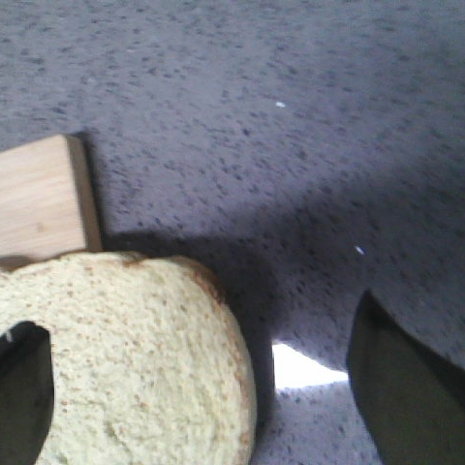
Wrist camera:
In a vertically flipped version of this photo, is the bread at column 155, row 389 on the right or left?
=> Left
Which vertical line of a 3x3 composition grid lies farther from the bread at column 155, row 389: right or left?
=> Right
